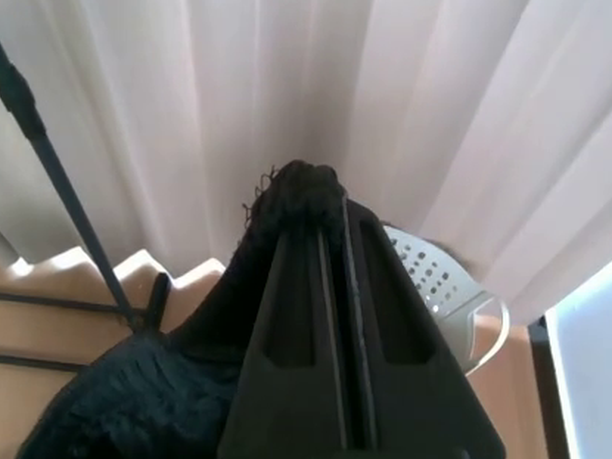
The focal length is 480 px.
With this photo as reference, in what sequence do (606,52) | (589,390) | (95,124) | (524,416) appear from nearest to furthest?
(606,52), (95,124), (589,390), (524,416)

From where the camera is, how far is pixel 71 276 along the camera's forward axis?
1.296 meters

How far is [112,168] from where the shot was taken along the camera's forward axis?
3.387 feet

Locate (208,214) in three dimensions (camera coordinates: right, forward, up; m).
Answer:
(-0.237, 1.160, 0.036)

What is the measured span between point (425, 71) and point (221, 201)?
0.539 m

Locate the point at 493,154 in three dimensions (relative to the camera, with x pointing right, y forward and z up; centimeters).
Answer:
(31.7, 82.0, 12.8)

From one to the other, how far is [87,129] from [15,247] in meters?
0.469

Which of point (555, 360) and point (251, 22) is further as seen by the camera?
point (555, 360)

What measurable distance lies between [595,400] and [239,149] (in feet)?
3.012

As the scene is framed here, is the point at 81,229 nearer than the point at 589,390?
Yes

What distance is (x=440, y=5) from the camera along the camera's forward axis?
0.605 metres

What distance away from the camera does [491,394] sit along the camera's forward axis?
1.225m

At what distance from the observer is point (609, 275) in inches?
40.72

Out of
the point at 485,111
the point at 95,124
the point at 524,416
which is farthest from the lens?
the point at 524,416

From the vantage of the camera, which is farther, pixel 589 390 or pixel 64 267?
pixel 64 267

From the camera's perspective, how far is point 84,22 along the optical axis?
0.659 metres

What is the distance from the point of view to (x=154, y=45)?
743 millimetres

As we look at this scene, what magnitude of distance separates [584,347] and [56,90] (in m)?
1.219

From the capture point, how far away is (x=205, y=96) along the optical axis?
2.762 ft

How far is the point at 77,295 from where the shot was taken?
126.5 centimetres

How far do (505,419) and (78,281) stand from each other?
1.174 metres

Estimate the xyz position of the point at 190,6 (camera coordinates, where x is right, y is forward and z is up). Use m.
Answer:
(-0.170, 0.704, 0.329)

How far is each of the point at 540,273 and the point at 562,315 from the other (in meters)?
0.168
